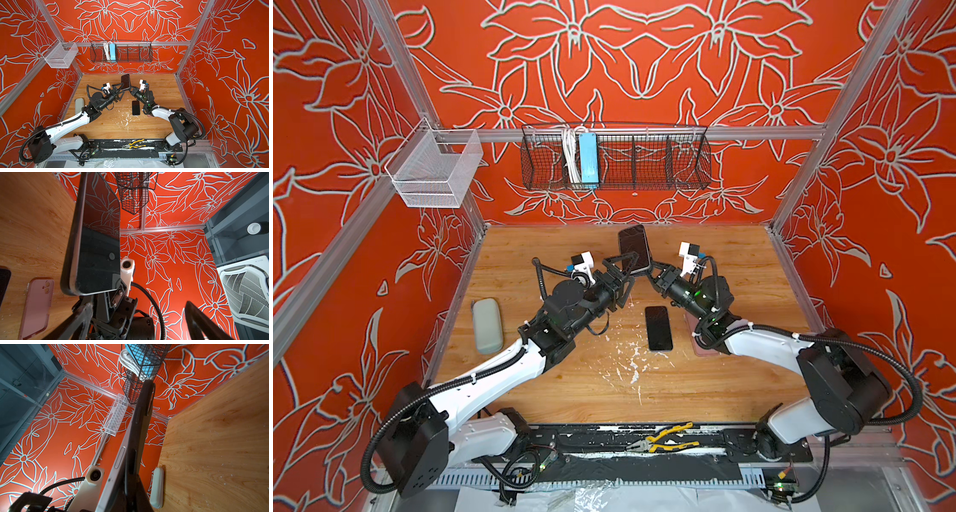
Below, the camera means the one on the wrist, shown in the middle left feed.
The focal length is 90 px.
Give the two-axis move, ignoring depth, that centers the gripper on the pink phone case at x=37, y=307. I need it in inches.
left by 12.0; down by 7.2
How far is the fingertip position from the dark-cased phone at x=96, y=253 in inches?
2.5
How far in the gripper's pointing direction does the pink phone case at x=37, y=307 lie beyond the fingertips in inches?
5.0
